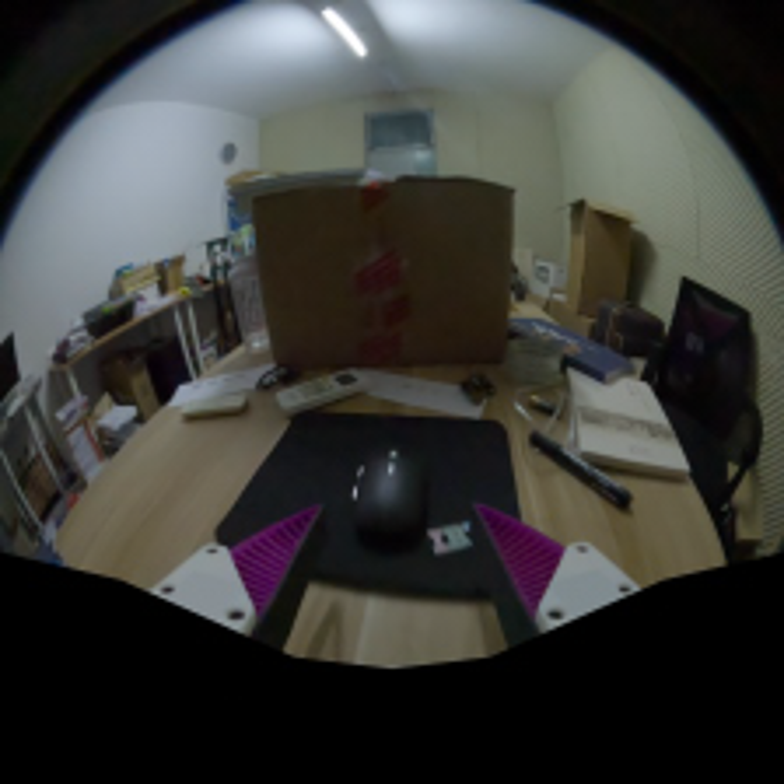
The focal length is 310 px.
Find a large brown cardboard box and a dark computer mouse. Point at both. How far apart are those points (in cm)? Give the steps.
Large brown cardboard box: at (411, 271), depth ≈ 44.2 cm
Dark computer mouse: at (390, 491), depth ≈ 22.7 cm
Offset across the image ≈ 26.2 cm
Depth offset = 44.2 - 22.7 = 21.5 cm
Straight-line distance = sqrt(offset across the image^2 + depth offset^2) = sqrt(26.2^2 + 21.5^2) = 33.9 cm
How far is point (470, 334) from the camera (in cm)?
49.8
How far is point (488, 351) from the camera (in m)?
0.517
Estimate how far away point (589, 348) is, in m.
0.525
